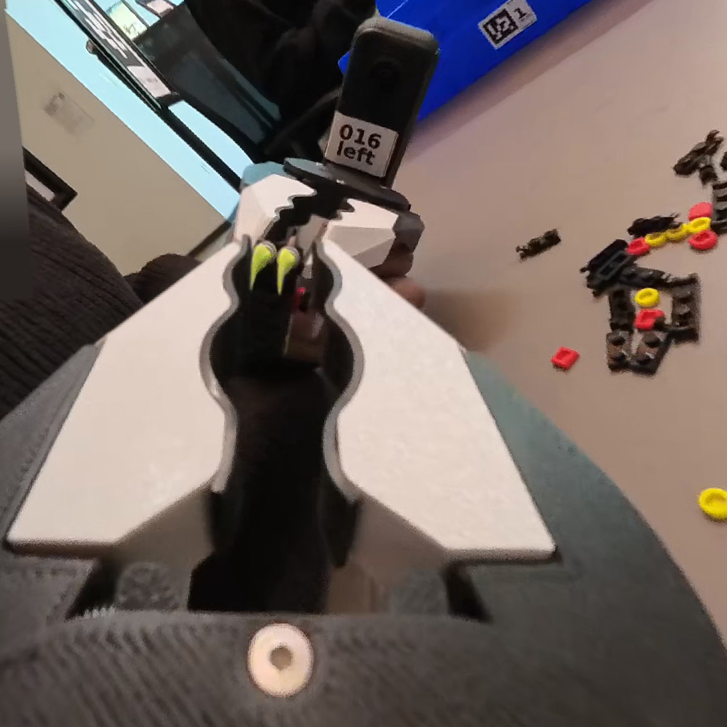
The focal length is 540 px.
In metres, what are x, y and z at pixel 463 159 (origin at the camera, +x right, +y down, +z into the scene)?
(0.077, -0.164, 0.423)

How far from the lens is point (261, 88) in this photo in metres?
1.034

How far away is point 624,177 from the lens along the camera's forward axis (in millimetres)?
285

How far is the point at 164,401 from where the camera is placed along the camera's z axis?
0.266ft

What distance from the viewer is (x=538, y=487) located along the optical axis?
0.254 feet

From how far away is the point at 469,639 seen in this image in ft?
0.189

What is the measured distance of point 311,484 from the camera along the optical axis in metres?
0.279

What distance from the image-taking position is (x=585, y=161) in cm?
31.6

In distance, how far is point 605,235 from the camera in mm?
269

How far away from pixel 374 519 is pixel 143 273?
346 millimetres

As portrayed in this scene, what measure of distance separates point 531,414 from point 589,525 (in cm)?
1.9

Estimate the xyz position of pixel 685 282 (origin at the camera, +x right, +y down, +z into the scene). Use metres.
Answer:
(0.119, -0.033, 0.221)

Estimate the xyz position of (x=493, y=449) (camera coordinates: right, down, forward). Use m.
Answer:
(0.017, 0.011, 0.082)

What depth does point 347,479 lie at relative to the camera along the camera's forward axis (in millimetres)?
75

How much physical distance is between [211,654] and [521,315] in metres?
0.244
